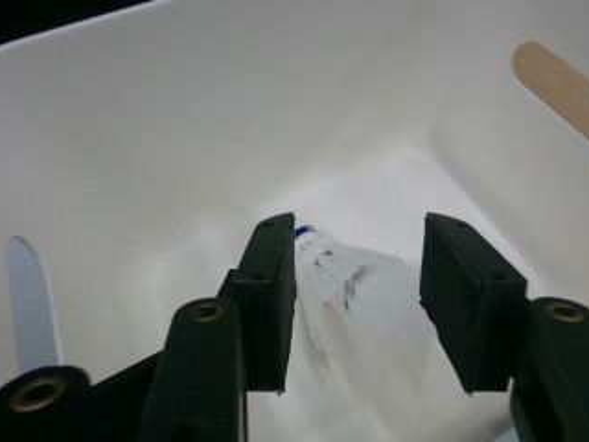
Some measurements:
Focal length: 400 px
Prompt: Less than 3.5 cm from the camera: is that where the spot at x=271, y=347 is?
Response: no

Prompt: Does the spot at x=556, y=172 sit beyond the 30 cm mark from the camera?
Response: no

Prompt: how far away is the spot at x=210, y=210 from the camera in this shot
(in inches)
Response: Maybe 10.3 in.

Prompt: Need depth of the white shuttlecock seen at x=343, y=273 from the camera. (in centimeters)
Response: Looks like 22.3 cm.

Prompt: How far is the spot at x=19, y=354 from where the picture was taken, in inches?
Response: Its depth is about 5.1 in.

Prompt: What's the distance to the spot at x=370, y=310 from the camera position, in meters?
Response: 0.218 m from the camera.

